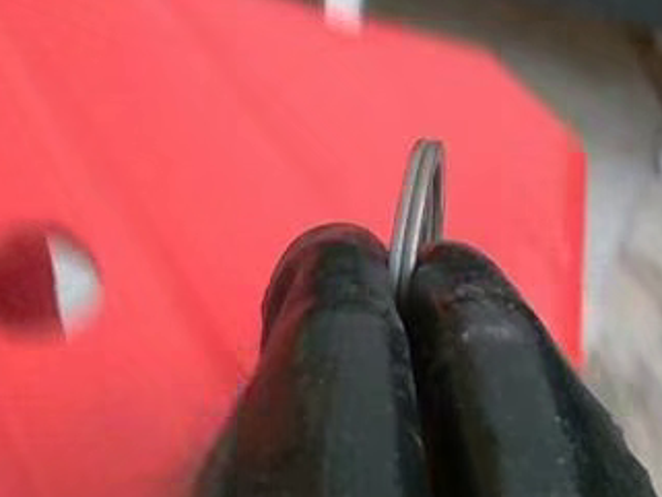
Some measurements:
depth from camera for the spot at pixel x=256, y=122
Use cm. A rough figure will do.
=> 23 centimetres
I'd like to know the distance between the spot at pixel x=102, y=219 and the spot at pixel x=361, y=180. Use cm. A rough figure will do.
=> 7 centimetres
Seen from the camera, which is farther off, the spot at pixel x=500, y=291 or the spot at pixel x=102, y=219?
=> the spot at pixel x=102, y=219
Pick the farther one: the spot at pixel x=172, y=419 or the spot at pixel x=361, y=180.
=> the spot at pixel x=361, y=180
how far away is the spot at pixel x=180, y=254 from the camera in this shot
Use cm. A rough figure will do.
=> 20 centimetres
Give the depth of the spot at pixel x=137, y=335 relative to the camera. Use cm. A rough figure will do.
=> 18 centimetres
